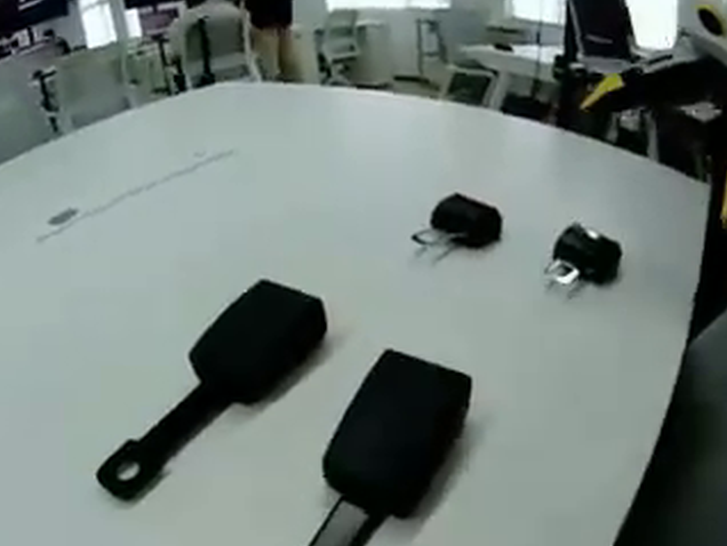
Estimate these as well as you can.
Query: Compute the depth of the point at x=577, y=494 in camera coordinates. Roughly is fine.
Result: 205 mm
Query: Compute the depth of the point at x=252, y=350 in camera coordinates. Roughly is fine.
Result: 252 mm
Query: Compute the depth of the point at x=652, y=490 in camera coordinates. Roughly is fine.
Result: 221 mm
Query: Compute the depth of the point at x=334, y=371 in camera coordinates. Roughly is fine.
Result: 275 mm
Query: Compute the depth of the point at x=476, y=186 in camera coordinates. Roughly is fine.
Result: 519 mm
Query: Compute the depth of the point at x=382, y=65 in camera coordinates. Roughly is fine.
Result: 4338 mm
